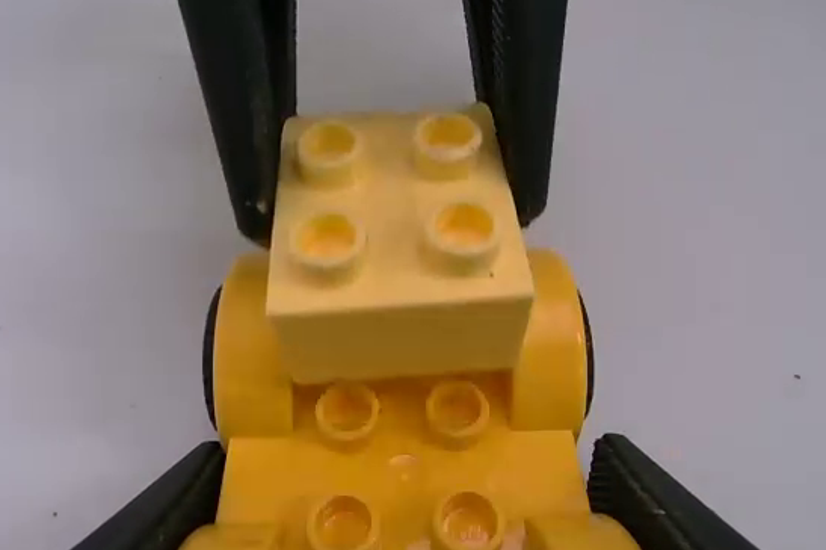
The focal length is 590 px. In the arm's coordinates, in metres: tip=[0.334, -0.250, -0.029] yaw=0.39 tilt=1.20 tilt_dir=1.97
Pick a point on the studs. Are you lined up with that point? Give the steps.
Studs: at (349, 410)
Going straight down, the gripper lands at: (411, 473)
Offset right in the picture ≈ -0.008 m
Offset up in the picture ≈ 0.004 m
Picture right, in the arm's axes = (cos(yaw), sin(yaw)) = (cos(0.39), sin(0.39)) = (0.925, 0.380)
Picture up, in the arm's axes = (-sin(yaw), cos(yaw)) = (-0.380, 0.925)
Move = offset right · picture right + offset up · picture up = -0.008 · (0.925, 0.380) + 0.004 · (-0.380, 0.925) = (-0.009, 0.001) m
Goal = tip + move = (0.334, -0.250) + (-0.009, 0.001) = (0.325, -0.249) m
Length of the move = √((-0.009)² + 0.001²) = 0.009 m
Lined up (within 0.02 m)? 0.009 < 0.02, so yes
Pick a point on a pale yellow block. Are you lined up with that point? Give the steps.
Pale yellow block: at (399, 201)
Going straight down, the gripper lands at: (411, 473)
Offset right in the picture ≈ 0.000 m
Offset up in the picture ≈ 0.022 m
Picture right, in the arm's axes = (cos(yaw), sin(yaw)) = (cos(0.39), sin(0.39)) = (0.925, 0.380)
Picture up, in the arm's axes = (-sin(yaw), cos(yaw)) = (-0.380, 0.925)
Move = offset right · picture right + offset up · picture up = 0.000 · (0.925, 0.380) + 0.022 · (-0.380, 0.925) = (-0.008, 0.020) m
Goal = tip + move = (0.334, -0.250) + (-0.008, 0.020) = (0.326, -0.230) m
Length of the move = √((-0.008)² + 0.020²) = 0.022 m
Lined up (within 0.02 m)? 0.022 ≥ 0.02, so no
